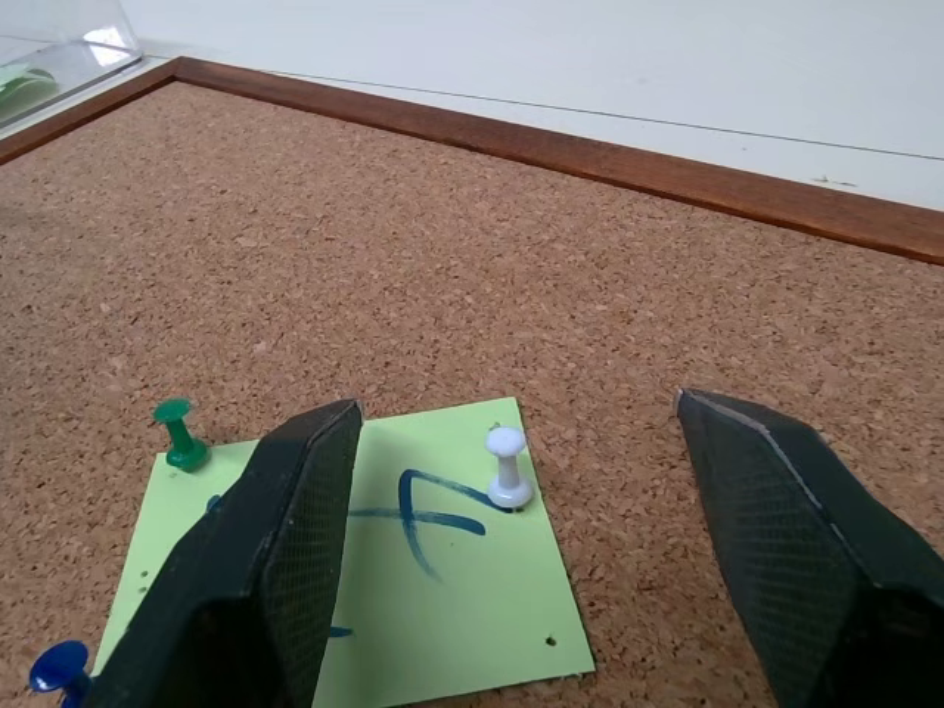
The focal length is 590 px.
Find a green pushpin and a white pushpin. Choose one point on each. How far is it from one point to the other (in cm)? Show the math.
Green pushpin: at (188, 453), depth ≈ 11.3 cm
White pushpin: at (509, 490), depth ≈ 10.0 cm
Offset across the image ≈ 6.2 cm
Depth offset = 11.3 - 10.0 = 1.3 cm
Straight-line distance = sqrt(offset across the image^2 + depth offset^2) = sqrt(6.2^2 + 1.3^2) = 6.3 cm
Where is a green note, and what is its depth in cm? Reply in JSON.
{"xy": [463, 611], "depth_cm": 9.0}
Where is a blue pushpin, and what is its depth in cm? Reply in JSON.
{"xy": [56, 670], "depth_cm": 7.8}
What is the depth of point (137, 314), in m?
0.151
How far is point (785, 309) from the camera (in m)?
0.125
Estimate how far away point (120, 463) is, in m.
0.118
